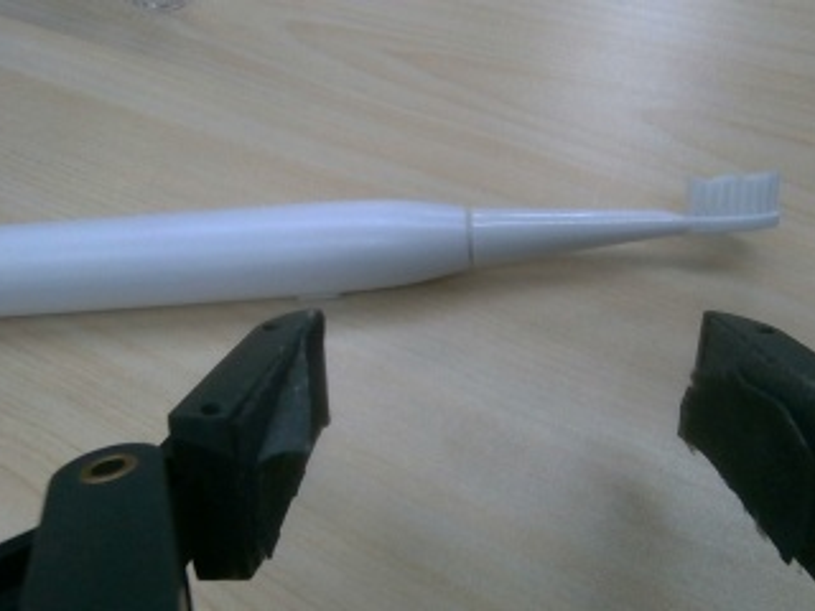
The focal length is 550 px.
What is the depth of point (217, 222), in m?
0.15
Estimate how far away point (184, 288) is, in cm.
14.9
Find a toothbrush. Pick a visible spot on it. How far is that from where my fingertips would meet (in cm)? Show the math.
Where the fingertips would meet: pixel (500, 347), depth ≈ 11.2 cm
Toothbrush: pixel (332, 248), depth ≈ 14.5 cm
Forward = object depth − fingertip depth = 14.5 − 11.2 = 3.3 cm
Right of the fingertips ≈ -4.1 cm
Down from the fingertips ≈ -2.4 cm
Distance = √(forward² + right² + down²) = √(3.3² + (-4.1)² + (-2.4)²) = 5.8 cm
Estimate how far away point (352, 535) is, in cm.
12.6
